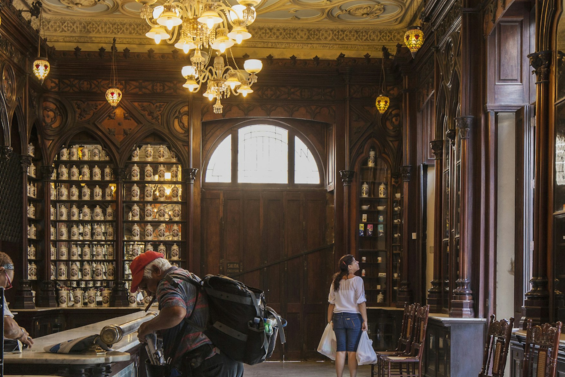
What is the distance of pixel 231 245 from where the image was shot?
530 inches

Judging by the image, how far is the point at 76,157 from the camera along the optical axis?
13396 millimetres

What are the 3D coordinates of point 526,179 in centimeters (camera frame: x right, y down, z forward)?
(254, -9, 906)

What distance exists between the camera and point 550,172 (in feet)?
22.3

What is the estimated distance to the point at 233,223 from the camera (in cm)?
1349

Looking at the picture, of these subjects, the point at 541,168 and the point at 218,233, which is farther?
the point at 218,233

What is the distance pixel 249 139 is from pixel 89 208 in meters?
2.74

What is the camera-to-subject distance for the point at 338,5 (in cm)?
1253

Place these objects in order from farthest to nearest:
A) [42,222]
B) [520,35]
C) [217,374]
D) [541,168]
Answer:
[42,222] → [520,35] → [541,168] → [217,374]

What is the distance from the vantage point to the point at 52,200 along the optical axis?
13177 millimetres

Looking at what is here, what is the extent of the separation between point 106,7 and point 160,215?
3238 mm

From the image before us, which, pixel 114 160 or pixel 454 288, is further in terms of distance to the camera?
pixel 114 160

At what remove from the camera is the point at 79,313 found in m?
12.7

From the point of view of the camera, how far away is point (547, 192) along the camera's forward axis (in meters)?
6.82

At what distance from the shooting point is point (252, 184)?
13.6 metres

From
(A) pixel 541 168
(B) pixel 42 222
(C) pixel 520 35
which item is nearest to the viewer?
(A) pixel 541 168

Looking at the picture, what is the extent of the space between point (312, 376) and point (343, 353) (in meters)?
1.26

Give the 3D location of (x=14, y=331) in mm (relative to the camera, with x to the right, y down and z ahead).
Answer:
(-1565, 831, 5023)

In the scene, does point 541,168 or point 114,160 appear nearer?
point 541,168

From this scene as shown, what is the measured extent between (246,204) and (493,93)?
539 cm

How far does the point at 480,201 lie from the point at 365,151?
172 inches

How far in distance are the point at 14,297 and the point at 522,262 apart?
7.03m

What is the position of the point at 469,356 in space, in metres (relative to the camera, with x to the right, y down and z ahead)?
(2.00, 1.81, 9.32)
